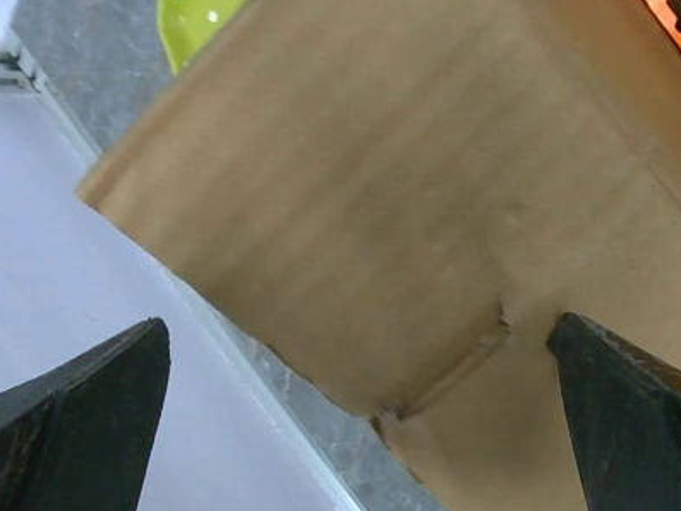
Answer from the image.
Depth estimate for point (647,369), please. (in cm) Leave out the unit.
10.4
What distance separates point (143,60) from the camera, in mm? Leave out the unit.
535
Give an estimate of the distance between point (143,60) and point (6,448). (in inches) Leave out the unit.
19.6
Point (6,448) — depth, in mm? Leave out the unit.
85
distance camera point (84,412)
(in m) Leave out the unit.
0.107
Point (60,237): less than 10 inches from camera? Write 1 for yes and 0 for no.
0
